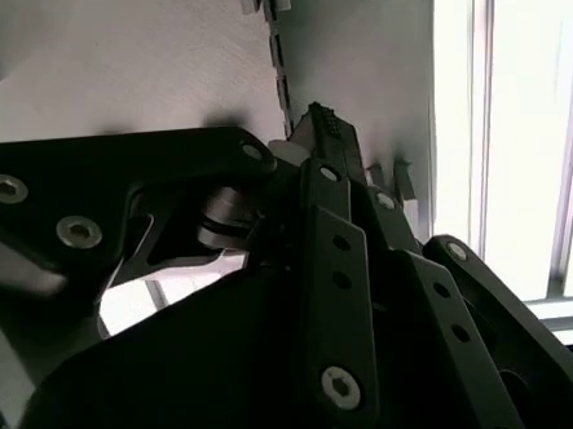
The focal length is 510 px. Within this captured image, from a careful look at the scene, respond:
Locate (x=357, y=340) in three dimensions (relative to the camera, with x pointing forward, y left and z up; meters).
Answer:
(0.077, -0.010, -0.018)

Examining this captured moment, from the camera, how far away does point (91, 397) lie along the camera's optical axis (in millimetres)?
60

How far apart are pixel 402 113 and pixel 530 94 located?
0.050m

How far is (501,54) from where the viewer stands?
0.601 feet

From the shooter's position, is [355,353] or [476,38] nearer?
[355,353]

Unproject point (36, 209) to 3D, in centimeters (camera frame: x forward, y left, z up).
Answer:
(7.7, 3.7, 0.1)

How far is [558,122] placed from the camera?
199 millimetres

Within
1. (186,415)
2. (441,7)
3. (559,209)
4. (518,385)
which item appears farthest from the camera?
(559,209)

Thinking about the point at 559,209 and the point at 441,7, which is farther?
the point at 559,209

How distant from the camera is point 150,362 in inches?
2.65

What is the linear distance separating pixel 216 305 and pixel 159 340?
0.012 m

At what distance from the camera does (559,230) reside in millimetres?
232

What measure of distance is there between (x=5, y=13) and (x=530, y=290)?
0.844 feet

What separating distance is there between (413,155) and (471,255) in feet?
0.279

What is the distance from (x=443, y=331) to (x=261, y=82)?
0.127 metres

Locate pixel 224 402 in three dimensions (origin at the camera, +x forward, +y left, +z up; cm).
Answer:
(6.7, 0.8, -2.4)

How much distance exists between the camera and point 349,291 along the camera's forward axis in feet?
0.281

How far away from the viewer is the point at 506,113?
19.7 centimetres

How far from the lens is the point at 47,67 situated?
186 millimetres

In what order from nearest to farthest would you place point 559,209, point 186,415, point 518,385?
point 186,415
point 518,385
point 559,209

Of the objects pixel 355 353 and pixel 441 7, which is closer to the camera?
pixel 355 353

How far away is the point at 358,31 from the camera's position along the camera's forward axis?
0.175 meters
